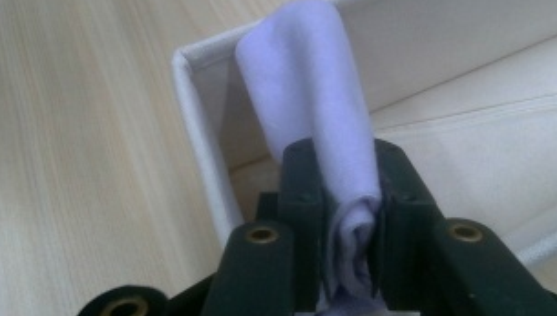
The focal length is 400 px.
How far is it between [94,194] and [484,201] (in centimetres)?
20.4

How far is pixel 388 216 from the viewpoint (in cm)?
7.7

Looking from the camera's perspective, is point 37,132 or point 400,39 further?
point 37,132

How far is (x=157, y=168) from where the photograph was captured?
0.220m

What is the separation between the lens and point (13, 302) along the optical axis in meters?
0.196

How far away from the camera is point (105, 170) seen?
8.69 inches

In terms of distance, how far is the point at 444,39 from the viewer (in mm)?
184

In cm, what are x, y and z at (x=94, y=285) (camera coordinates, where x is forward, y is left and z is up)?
(19.7, 8.8, -6.1)

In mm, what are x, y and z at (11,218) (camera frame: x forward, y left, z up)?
(213, 137, -31)

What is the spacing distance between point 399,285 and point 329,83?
0.046m

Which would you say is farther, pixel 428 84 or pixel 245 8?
pixel 245 8

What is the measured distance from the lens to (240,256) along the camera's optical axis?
0.064 m

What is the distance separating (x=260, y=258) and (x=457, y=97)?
0.652ft

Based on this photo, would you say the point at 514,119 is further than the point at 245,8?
No

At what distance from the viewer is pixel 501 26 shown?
0.194m

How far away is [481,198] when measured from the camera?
0.656 feet

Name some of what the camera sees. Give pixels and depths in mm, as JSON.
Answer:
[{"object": "long white box", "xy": [501, 44], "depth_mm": 214}, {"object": "rolled lilac cloth", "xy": [316, 99], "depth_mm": 92}]

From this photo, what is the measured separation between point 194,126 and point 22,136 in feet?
0.558
